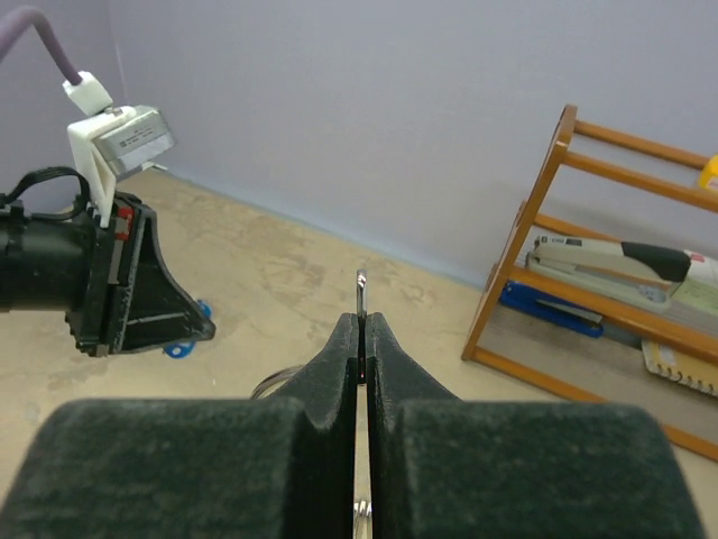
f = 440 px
Width of the stapler at <636, 274> please. Measure in inches. No need to be exact. Tell me briefly.
The stapler at <636, 274> is approximately 2 inches in width.

How much does the stapler at <636, 274> measure along its longest side, in inches? No need to be exact. Tell me briefly.
The longest measurement of the stapler at <636, 274> is around 6 inches.

